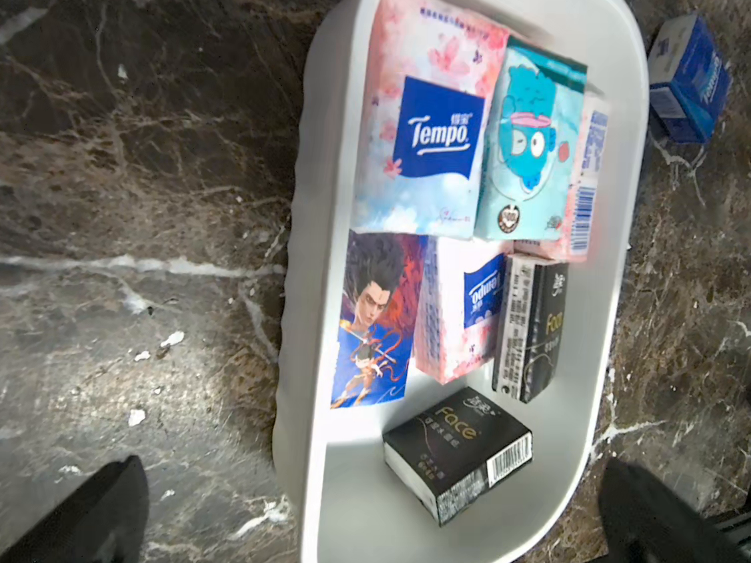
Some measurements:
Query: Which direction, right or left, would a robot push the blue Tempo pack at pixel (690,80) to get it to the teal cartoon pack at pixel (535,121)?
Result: left
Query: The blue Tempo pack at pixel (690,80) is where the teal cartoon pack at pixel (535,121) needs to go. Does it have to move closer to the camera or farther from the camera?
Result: farther
